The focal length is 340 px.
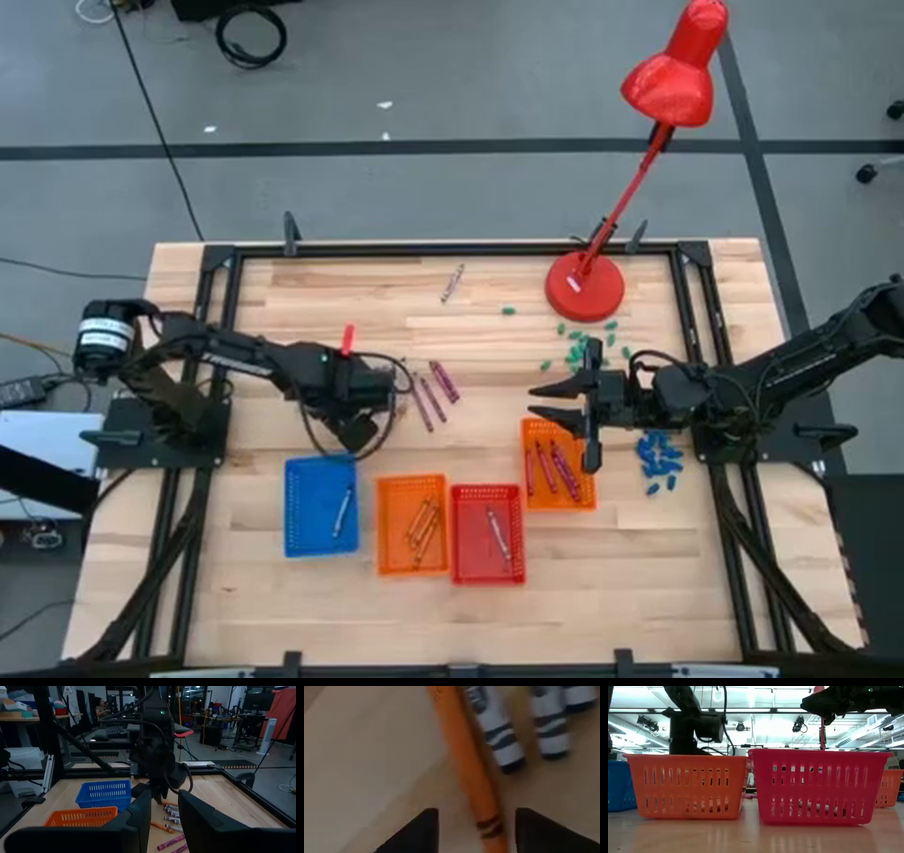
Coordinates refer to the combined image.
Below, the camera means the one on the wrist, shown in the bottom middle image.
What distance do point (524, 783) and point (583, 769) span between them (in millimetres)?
19

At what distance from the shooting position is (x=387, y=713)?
0.375 feet

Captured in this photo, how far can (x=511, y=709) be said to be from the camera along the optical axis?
0.351 feet

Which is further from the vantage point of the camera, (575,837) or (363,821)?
(363,821)

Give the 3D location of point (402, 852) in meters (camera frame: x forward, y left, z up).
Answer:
(0.073, 0.011, -0.018)

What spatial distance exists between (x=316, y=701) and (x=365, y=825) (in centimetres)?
4.9

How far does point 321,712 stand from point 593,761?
0.307 ft

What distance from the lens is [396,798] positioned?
4.84 inches

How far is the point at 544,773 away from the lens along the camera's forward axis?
111mm

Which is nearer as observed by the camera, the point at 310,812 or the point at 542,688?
the point at 542,688

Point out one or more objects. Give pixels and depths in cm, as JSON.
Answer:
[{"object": "orange crayon", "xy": [455, 723], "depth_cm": 10.6}]

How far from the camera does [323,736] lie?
12.1 centimetres

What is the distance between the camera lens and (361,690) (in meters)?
0.113

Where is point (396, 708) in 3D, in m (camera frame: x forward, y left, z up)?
(0.113, 0.019, 0.021)

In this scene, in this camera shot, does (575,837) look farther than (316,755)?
No

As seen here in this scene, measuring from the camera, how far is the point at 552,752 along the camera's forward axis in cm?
10.2

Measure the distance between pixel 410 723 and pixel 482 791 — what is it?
33 mm

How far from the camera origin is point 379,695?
0.371 feet
